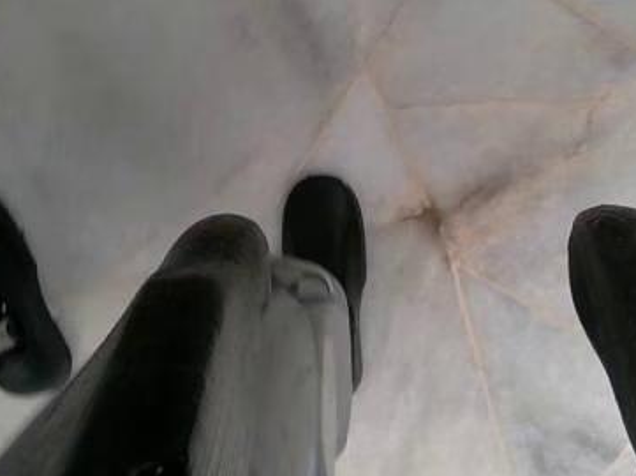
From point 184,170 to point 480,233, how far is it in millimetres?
268

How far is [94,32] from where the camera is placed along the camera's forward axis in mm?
632

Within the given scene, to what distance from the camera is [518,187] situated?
61.6 centimetres

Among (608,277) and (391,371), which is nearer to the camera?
(608,277)

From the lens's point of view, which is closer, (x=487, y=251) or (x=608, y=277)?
(x=608, y=277)

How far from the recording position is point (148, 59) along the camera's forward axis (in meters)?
0.630

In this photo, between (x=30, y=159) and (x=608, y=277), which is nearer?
(x=608, y=277)

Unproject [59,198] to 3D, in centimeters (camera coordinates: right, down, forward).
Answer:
(-23.3, -3.6, 64.9)

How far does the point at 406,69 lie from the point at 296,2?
11.3cm

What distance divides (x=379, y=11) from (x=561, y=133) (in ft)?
0.627

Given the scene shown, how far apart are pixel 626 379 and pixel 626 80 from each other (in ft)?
1.924

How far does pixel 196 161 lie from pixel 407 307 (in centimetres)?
22.8

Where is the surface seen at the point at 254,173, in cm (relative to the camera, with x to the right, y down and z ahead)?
(-5.6, -5.7, 63.3)

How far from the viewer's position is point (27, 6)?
0.634 metres

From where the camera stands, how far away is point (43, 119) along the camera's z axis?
64.3 cm

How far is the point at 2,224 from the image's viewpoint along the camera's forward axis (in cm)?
64.5

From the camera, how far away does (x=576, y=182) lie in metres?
0.612

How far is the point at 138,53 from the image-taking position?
0.631 m

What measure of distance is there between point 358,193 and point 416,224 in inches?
2.30

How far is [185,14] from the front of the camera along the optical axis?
24.57 inches

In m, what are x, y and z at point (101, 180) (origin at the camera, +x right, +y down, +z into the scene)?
(-0.194, -0.052, 0.645)
